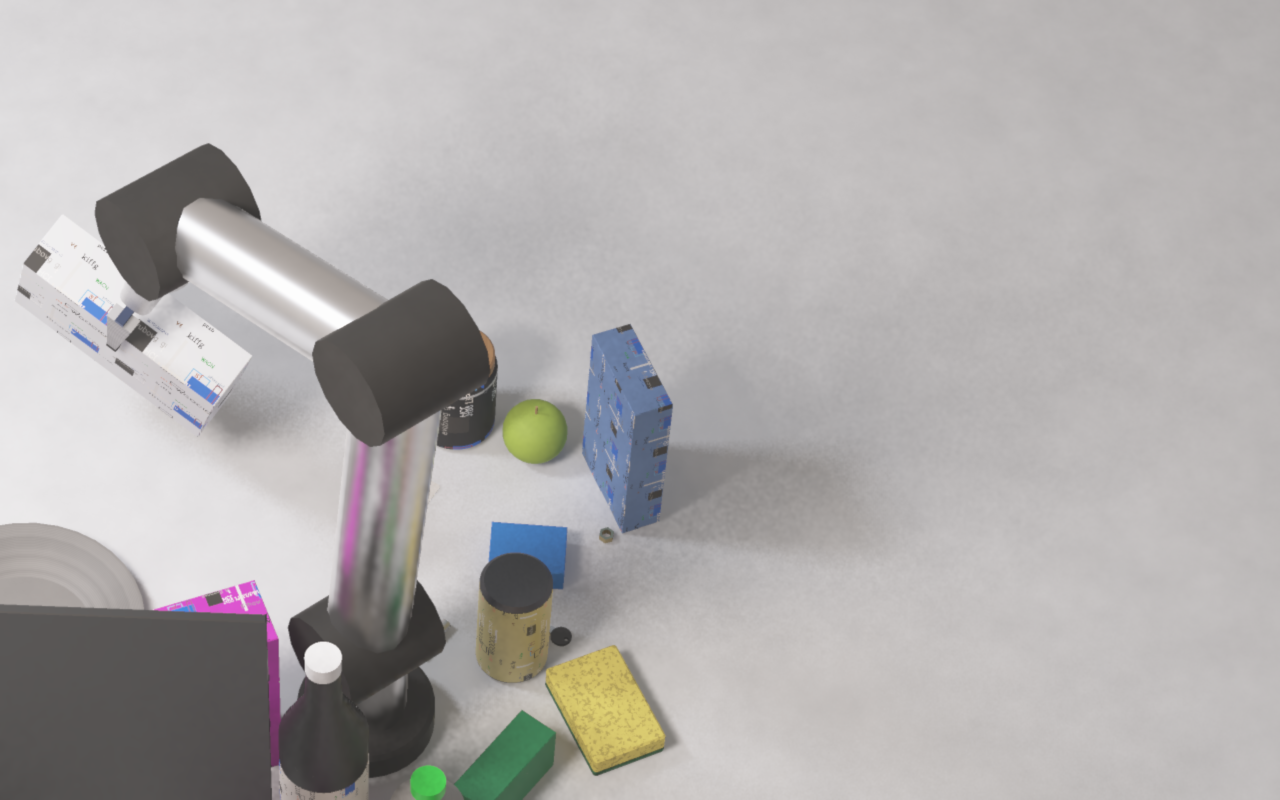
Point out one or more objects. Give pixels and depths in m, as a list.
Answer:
- bottle (323, 736): 3.059 m

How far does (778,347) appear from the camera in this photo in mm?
3616

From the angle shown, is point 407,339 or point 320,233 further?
point 320,233

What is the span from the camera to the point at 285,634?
3377mm

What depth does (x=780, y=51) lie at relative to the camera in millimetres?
3853

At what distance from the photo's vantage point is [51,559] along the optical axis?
11.145ft

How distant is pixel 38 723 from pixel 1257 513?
1.242 metres

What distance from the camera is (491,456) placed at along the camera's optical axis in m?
3.514

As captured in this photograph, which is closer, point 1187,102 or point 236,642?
point 236,642

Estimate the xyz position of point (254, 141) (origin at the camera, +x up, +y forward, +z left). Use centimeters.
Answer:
(26.2, 373.2, 39.0)

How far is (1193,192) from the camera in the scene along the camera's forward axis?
12.377 feet

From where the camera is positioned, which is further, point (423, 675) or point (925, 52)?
point (925, 52)

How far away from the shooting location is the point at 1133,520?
351.7 cm

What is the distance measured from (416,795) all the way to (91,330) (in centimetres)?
53.2

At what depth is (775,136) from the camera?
3782mm

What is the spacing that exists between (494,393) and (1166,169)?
0.781 metres

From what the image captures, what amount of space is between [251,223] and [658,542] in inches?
26.37

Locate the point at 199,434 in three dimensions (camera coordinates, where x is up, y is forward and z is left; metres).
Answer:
(-0.032, 3.390, 0.405)
